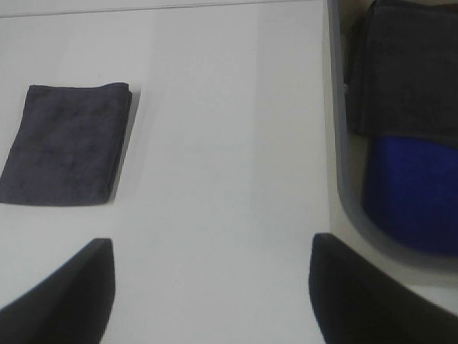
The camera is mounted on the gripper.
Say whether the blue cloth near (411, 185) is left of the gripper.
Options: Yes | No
No
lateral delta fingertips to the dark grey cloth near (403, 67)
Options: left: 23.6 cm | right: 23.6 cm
right: 23.6 cm
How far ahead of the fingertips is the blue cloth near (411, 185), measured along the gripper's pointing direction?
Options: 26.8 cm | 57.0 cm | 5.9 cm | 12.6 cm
26.8 cm
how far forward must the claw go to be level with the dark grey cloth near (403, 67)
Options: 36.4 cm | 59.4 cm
36.4 cm
